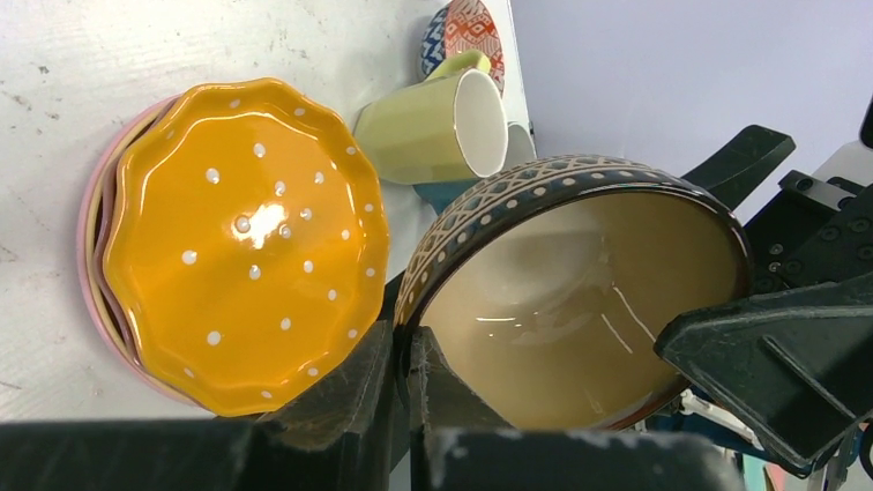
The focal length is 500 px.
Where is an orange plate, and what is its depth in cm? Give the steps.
Pixel: (243, 242)
Edge pixels: (110, 337), (358, 151)
Span in pixels = √((358 - 110)² + (337 - 151)²) = 310 px
True span ≈ 18.9 cm
Distance from the camera = focal length × true span / span in pixels = 500 × 18.9 / 310 = 30.5 cm
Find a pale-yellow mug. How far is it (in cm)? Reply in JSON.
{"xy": [432, 126], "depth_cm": 36.4}
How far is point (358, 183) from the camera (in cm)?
35.9
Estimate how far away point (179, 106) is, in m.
0.243
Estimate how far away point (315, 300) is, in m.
0.340
